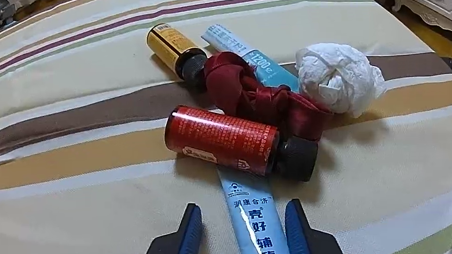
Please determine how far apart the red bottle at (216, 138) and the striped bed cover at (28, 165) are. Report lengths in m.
About 0.128 m apart.

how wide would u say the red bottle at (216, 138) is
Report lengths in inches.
Just about 0.9 in.

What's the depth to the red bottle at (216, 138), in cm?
Maybe 12.8 cm.

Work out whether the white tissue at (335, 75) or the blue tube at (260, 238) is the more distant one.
The white tissue is further away.

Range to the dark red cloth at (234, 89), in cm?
Roughly 13.6 cm.

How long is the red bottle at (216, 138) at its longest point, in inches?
Maybe 2.8 in.

